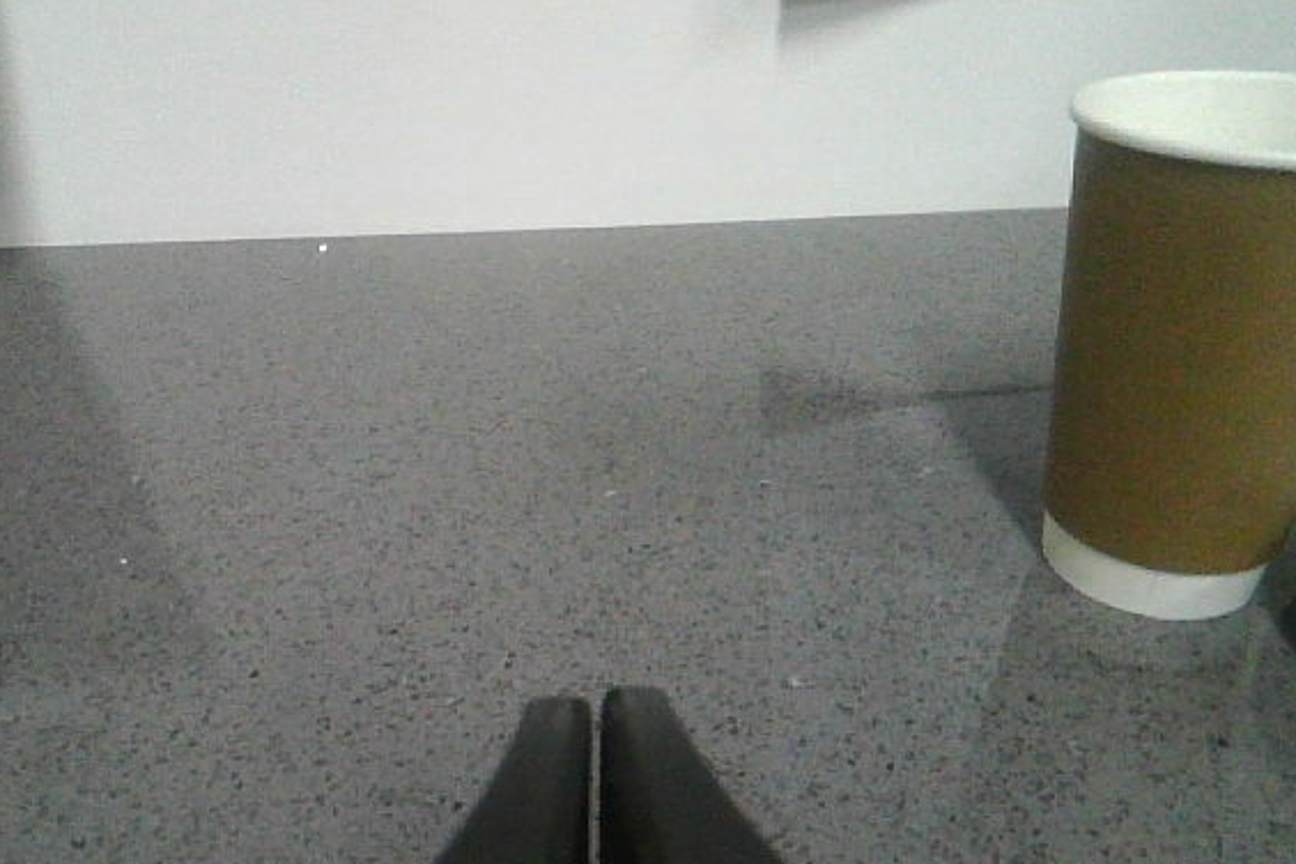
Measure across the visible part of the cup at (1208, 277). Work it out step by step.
True size ~ 14.1 cm
Edge pixels: (1183, 619), (1224, 71)
Size in the image = sqrt((1224 - 1183)**2 + (619 - 71)**2) = 550 px
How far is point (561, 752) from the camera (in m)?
0.10
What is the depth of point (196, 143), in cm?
58.7
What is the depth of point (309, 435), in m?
0.41
